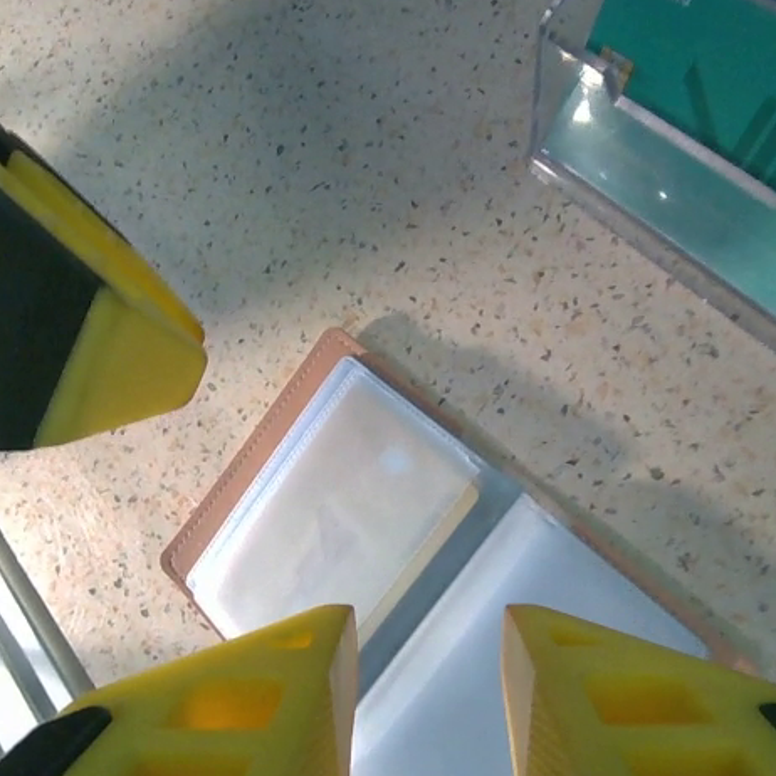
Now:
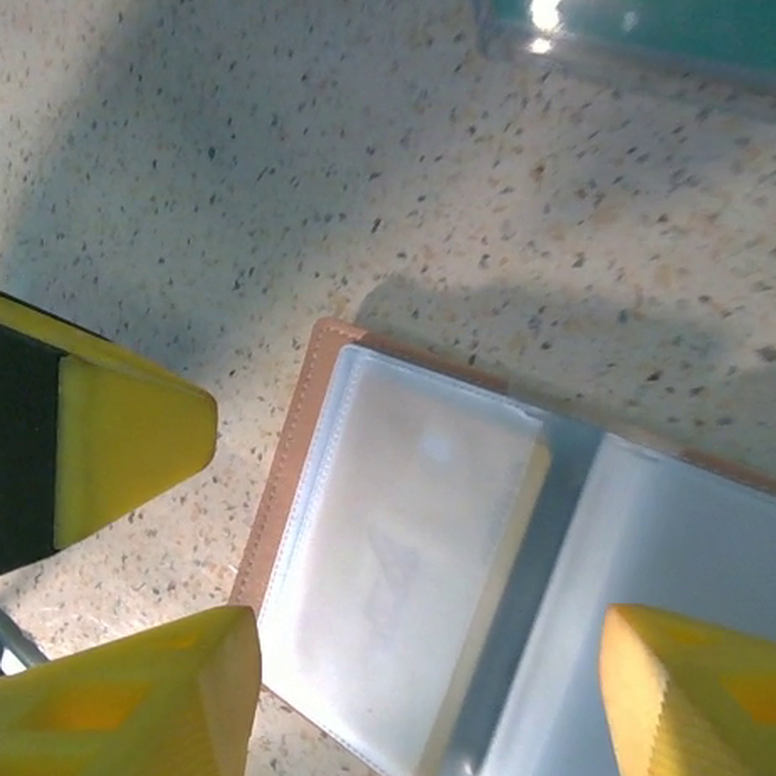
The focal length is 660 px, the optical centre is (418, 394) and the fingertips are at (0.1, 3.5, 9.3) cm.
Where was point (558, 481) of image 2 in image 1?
[477, 517]
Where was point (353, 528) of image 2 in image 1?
[308, 502]
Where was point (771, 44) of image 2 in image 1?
[728, 256]
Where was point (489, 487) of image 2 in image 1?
[424, 506]
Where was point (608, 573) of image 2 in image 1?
[494, 594]
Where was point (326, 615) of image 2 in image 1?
[264, 563]
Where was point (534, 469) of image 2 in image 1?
[463, 503]
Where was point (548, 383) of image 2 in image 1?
[493, 440]
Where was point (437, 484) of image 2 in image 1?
[385, 491]
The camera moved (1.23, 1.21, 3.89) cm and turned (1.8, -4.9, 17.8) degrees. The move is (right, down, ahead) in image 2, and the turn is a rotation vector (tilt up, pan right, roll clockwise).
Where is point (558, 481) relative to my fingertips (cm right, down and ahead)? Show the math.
Match in image 1: (477, 517)
Lens distortion: small
Corrected for the turn = (477, 517) rotated by (-1.8, 4.9, -17.8) degrees = (573, 507)
Parallax in y = 507 - 481 = 26 px
Pixels from centre = 507 - 394 = 113 px
Depth = (focal length * move down - pixels from centre * move ahead) / parallax = (660 * 1.21 - 113 * 3.89) / 26 = (798.6 - 439.57) / 26 = 359.03 / 26 = 13.8 cm
Right of the camera = (x - centre x) * depth / focal length = (558 - 418) * 13.8 / 660 = 2.9 cm
Down from the camera = (y - centre y) * depth / focal length = (481 - 394) * 13.8 / 660 = 1.8 cm
Offset = (right, down, depth) - fingertips = (2.9, 1.8, 13.8) - (0.1, 3.5, 9.3) = (2.8, -1.7, 4.5) cm
Is that point where the fingertips would close? no
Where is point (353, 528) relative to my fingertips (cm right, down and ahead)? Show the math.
Match in image 1: (308, 502)
Lens distortion: small
Corrected for the turn = (308, 502) rotated by (-1.8, 4.9, -17.8) degrees = (405, 542)
Parallax in x = 405 - 353 = 52 px
Pixels from centre = 405 - 418 = -13 px
Depth = (focal length * move right - pixels from centre * move ahead) / parallax = (660 * 1.23 - (-13) * 3.89) / 52 = (811.8 - (-50.57)) / 52 = 862.37 / 52 = 16.6 cm
Right of the camera = (x - centre x) * depth / focal length = (353 - 418) * 16.6 / 660 = -1.6 cm
Down from the camera = (y - centre y) * depth / focal length = (528 - 394) * 16.6 / 660 = 3.4 cm
Offset = (right, down, depth) - fingertips = (-1.6, 3.4, 16.6) - (0.1, 3.5, 9.3) = (-1.7, -0.1, 7.3) cm
Is that point where the fingertips would close? no
